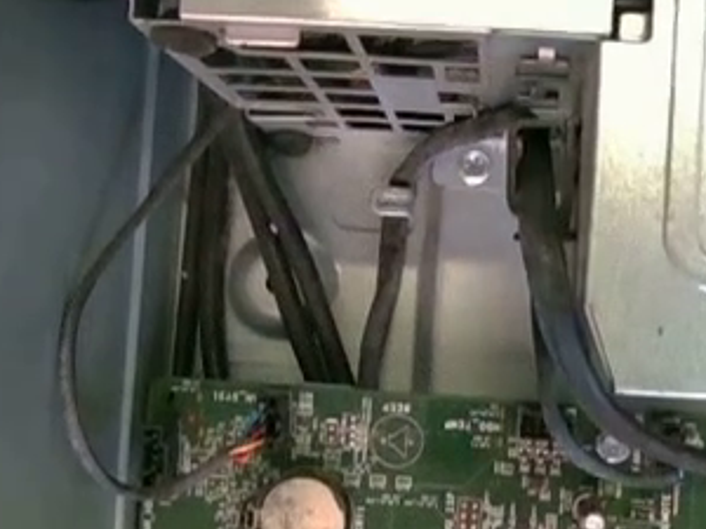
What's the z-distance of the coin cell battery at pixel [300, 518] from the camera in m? ~0.215 meters
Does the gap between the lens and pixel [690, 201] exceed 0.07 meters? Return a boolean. true
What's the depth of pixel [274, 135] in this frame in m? ~0.237 meters
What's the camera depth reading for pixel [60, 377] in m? ~0.188 meters
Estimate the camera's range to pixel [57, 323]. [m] ~0.187 meters
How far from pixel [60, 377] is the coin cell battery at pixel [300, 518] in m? ~0.064 meters
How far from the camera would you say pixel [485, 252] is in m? ~0.233 meters
